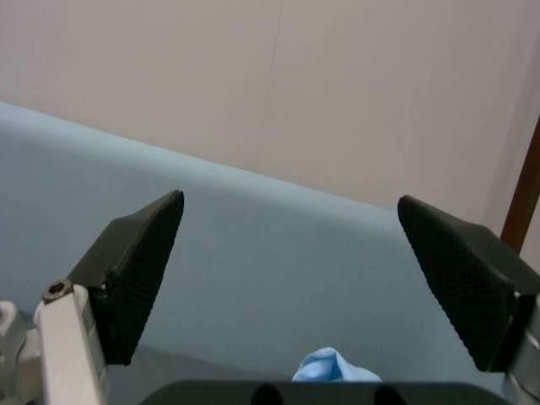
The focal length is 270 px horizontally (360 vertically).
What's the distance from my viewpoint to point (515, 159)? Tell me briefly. About 72.3 cm.
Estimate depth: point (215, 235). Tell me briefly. Approximately 68.9 cm.
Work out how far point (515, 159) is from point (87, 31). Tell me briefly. Roughly 114.1 cm in a straight line.
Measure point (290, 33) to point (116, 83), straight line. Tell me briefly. Straight line: 46.0 cm.
